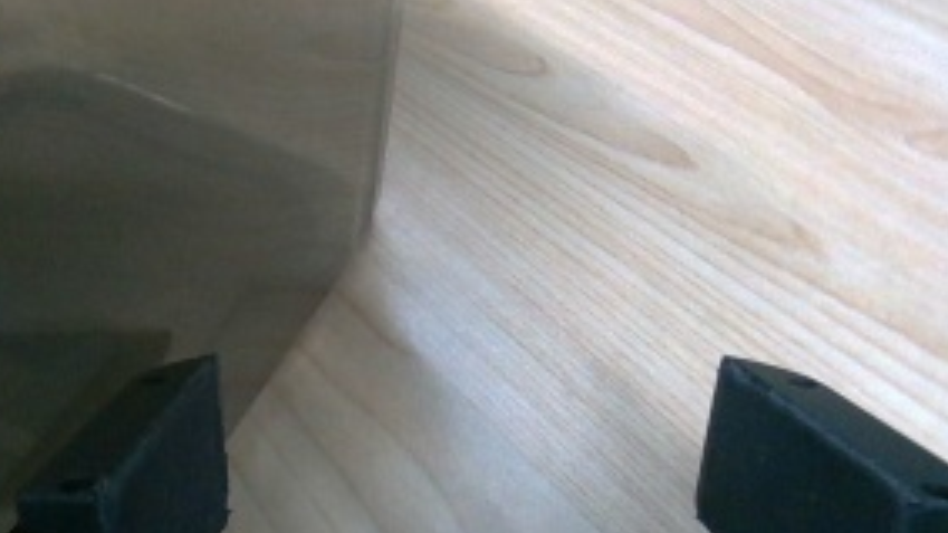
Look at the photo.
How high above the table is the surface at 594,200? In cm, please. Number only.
0.0
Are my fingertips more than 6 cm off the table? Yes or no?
No.
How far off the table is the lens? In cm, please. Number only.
12.8
